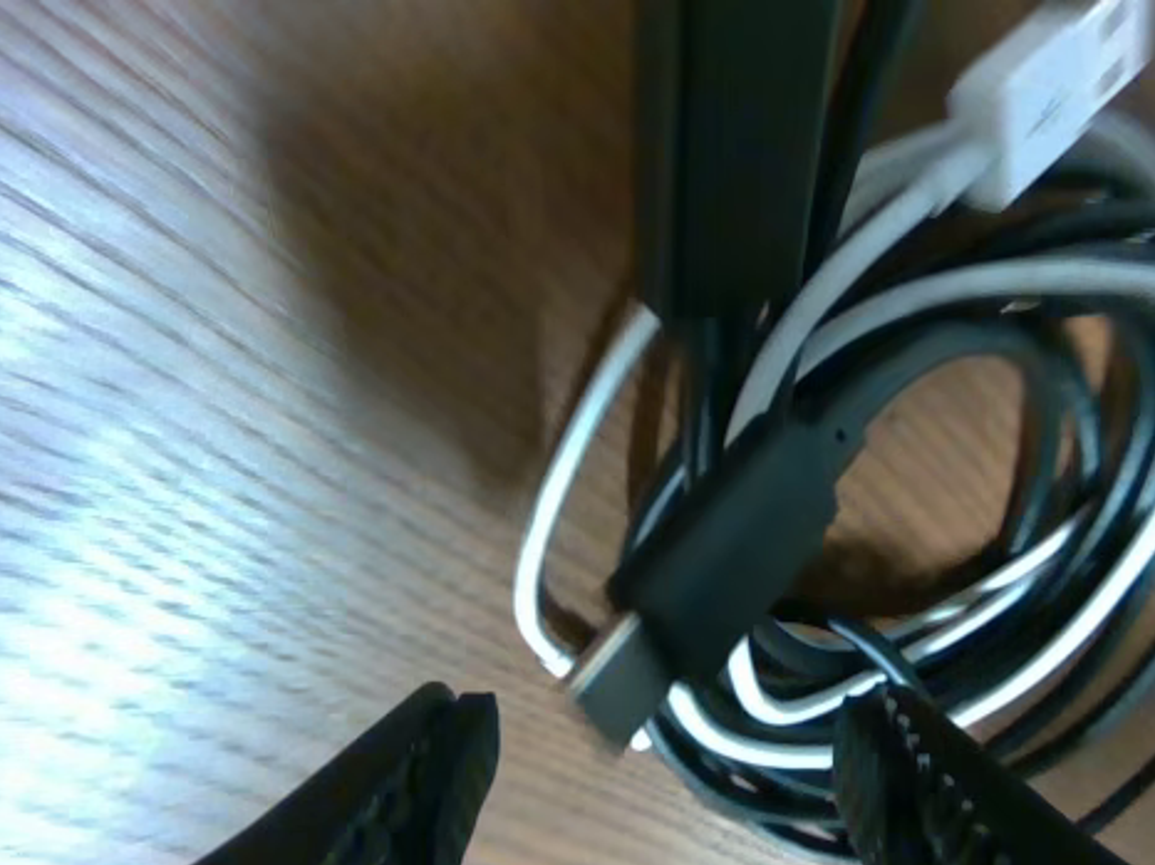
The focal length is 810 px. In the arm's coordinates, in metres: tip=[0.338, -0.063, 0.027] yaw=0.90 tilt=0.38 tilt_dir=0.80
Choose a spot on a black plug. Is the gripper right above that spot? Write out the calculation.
Black plug: at (724, 546)
Spot straight below the gripper: (572, 551)
Error right in the image ≈ 0.009 m
Error up in the image ≈ 0.020 m
Image right, in the arm's axes = (cos(yaw), sin(yaw)) = (cos(0.90), sin(0.90)) = (0.622, 0.783)
Image up, in the arm's axes = (-sin(yaw), cos(yaw)) = (-0.783, 0.622)
Move = error right × image right + error up × image up = 0.009 × (0.622, 0.783) + 0.020 × (-0.783, 0.622) = (-0.010, 0.019) m
Goal = tip + move = (0.338, -0.063) + (-0.010, 0.019) = (0.328, -0.044) m
Distance to move = √((-0.010)² + 0.019²) = 0.021 m
Lined up (within 0.02 m)? 0.021 ≥ 0.02, so no
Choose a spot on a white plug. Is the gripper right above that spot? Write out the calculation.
White plug: at (1062, 73)
Spot straight below the gripper: (572, 551)
Error right in the image ≈ 0.049 m
Error up in the image ≈ 0.070 m
Image right, in the arm's axes = (cos(yaw), sin(yaw)) = (cos(0.90), sin(0.90)) = (0.622, 0.783)
Image up, in the arm's axes = (-sin(yaw), cos(yaw)) = (-0.783, 0.622)
Move = error right × image right + error up × image up = 0.049 × (0.622, 0.783) + 0.070 × (-0.783, 0.622) = (-0.024, 0.082) m
Goal = tip + move = (0.338, -0.063) + (-0.024, 0.082) = (0.314, 0.019) m
Distance to move = √((-0.024)² + 0.082²) = 0.085 m
Lined up (within 0.02 m)? 0.085 ≥ 0.02, so no
